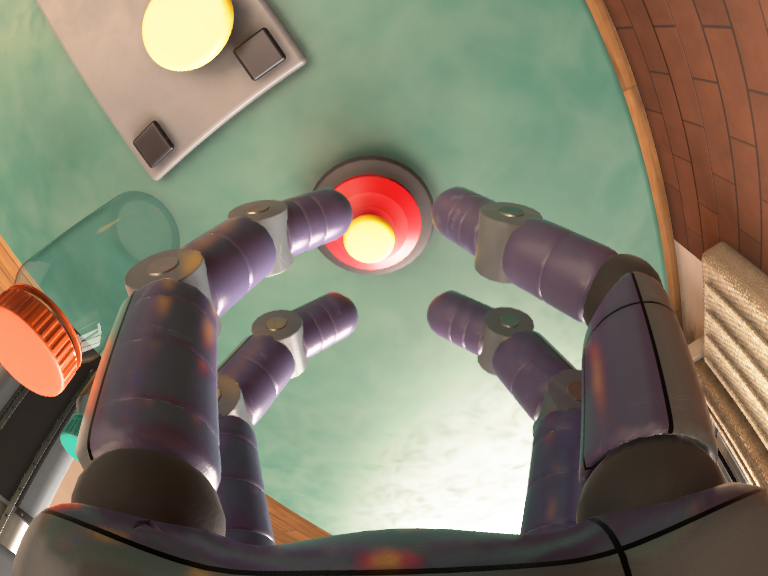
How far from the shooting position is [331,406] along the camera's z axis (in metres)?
0.346

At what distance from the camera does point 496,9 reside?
0.183m

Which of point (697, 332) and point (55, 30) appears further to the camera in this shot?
point (697, 332)

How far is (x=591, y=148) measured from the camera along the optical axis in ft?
0.738

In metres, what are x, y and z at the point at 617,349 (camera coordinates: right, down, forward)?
(0.041, 0.011, 0.061)

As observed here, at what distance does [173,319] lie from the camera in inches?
2.67

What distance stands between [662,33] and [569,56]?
927 mm

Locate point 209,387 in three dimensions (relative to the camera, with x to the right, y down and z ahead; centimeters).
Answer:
(-3.1, 1.7, 6.4)

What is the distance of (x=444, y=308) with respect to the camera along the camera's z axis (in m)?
0.154

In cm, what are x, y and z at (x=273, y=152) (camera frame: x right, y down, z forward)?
(-6.8, -8.4, 23.0)

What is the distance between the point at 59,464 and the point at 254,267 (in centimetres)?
79.4

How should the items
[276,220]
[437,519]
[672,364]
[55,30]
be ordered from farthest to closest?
[437,519], [55,30], [276,220], [672,364]

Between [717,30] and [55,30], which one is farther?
[717,30]

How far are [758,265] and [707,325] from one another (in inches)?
13.74

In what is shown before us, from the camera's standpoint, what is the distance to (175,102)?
0.202 meters

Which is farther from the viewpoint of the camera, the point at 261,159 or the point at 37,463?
the point at 37,463

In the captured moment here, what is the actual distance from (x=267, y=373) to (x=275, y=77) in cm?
16.6

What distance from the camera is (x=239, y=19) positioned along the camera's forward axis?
7.04 inches

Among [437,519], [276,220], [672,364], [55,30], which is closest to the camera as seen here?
[672,364]

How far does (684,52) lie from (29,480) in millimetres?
1662

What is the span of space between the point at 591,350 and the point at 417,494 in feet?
1.420

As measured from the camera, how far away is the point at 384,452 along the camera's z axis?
38.4 centimetres

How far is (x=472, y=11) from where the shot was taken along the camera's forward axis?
0.185 metres
